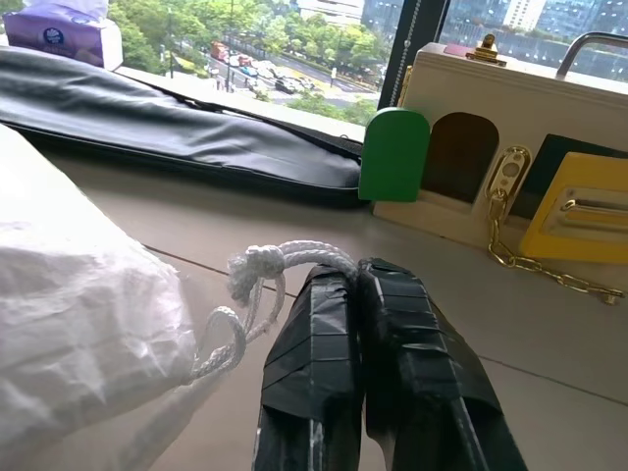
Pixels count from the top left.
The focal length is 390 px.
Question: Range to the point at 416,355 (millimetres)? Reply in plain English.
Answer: About 61 millimetres from the camera.

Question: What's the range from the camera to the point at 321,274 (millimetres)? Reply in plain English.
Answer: Depth: 85 millimetres.

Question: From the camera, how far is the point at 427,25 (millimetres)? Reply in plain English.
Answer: Roughly 553 millimetres.

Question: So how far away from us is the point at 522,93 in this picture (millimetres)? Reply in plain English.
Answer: Somewhere near 244 millimetres.

